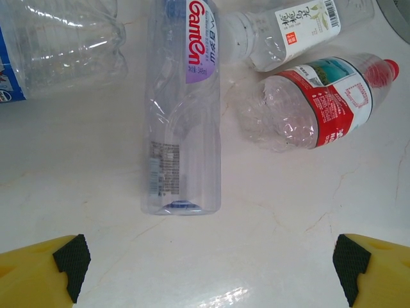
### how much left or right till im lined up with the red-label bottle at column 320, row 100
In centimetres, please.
9.7 to the right

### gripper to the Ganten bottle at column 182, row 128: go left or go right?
left

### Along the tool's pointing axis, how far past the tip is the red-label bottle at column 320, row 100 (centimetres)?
14.6

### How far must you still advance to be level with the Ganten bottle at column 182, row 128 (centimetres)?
8.8

